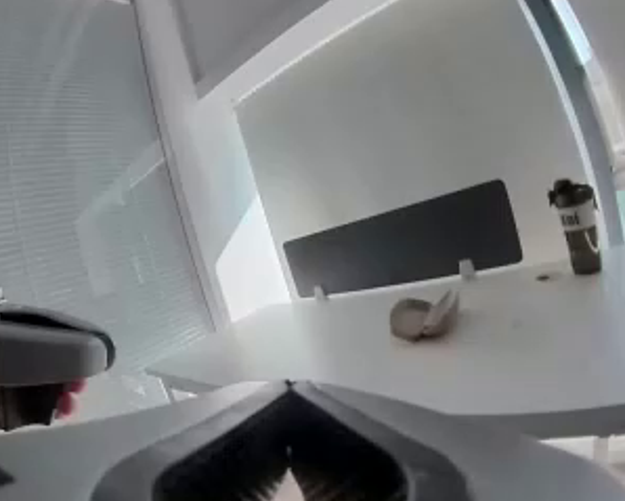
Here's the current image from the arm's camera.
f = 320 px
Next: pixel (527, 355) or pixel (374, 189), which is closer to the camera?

That's pixel (527, 355).

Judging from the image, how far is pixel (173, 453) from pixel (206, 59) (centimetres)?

Roughly 169.7 centimeters.

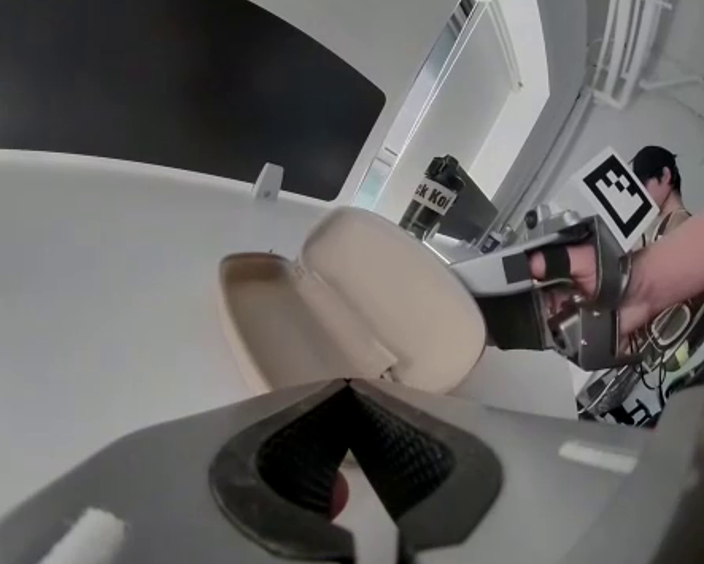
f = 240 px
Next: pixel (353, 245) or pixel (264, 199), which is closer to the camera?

That's pixel (353, 245).

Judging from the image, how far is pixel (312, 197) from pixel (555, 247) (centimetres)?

Roughly 40.7 centimeters.

